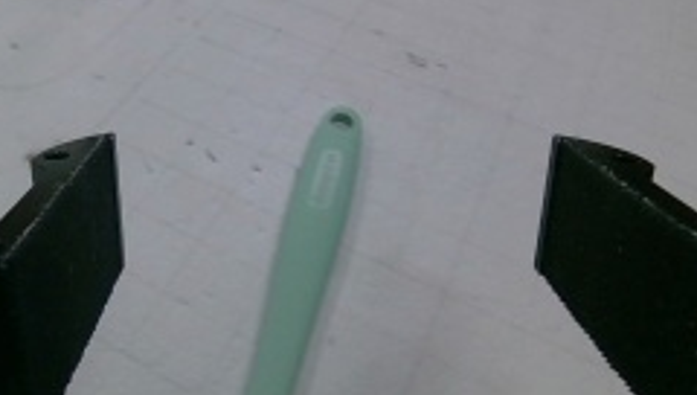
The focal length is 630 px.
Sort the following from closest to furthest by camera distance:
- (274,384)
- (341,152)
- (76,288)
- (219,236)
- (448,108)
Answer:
(76,288) → (274,384) → (219,236) → (341,152) → (448,108)

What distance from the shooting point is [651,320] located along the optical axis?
83 millimetres

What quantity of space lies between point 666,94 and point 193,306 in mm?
198

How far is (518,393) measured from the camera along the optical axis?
17.9 cm

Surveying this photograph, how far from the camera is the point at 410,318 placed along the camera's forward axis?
0.612 ft

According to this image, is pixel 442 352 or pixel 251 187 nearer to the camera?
pixel 442 352

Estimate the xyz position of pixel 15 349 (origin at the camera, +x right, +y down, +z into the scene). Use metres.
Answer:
(-0.036, 0.017, 0.066)

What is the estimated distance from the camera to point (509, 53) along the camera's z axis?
26.1 cm

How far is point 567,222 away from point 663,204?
1.6cm

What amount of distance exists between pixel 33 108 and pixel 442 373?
161 millimetres

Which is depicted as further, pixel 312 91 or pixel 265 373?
pixel 312 91

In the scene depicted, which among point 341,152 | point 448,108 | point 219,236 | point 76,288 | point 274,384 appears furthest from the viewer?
point 448,108

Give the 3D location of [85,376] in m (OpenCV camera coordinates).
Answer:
(-0.069, 0.047, 0.163)

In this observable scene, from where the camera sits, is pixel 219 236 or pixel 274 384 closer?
pixel 274 384

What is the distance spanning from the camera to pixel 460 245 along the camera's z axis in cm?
20.3

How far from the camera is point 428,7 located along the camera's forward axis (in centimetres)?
27.3

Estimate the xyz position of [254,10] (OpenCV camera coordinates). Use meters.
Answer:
(-0.040, -0.079, 0.258)

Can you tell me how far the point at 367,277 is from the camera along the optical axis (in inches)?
7.57

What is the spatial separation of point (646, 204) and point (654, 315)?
0.013 m

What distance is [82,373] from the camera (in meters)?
0.163

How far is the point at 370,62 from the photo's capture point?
0.247m

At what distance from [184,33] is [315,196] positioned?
93 millimetres

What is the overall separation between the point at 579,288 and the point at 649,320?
0.045 ft
